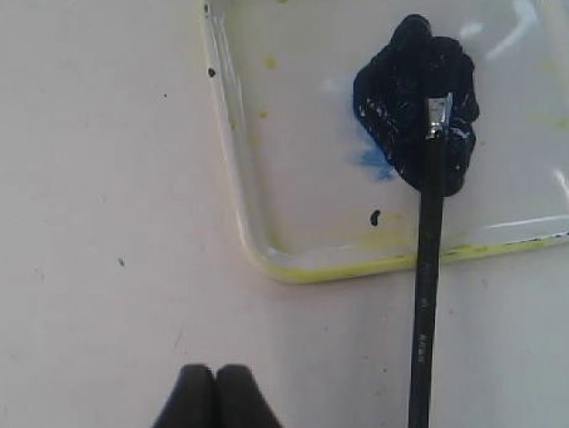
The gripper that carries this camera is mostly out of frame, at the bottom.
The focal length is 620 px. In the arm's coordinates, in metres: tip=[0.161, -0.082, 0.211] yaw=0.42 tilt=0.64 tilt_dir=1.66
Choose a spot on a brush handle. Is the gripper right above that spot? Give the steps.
Brush handle: pixel (431, 197)
Going straight down, the gripper lands at: (116, 404)
Error right in the image ≈ 0.176 m
Error up in the image ≈ 0.116 m
Image right, in the arm's axes = (cos(yaw), sin(yaw)) = (cos(0.42), sin(0.42)) = (0.913, 0.408)
Image up, in the arm's axes = (-sin(yaw), cos(yaw)) = (-0.408, 0.913)
Move = error right × image right + error up × image up = 0.176 × (0.913, 0.408) + 0.116 × (-0.408, 0.913) = (0.113, 0.178) m
New position = tip + move = (0.161, -0.082) + (0.113, 0.178) = (0.274, 0.096) m
Distance to move = √(0.113² + 0.178²) = 0.211 m
Lined up (within 0.02 m)? 0.211 ≥ 0.02, so no
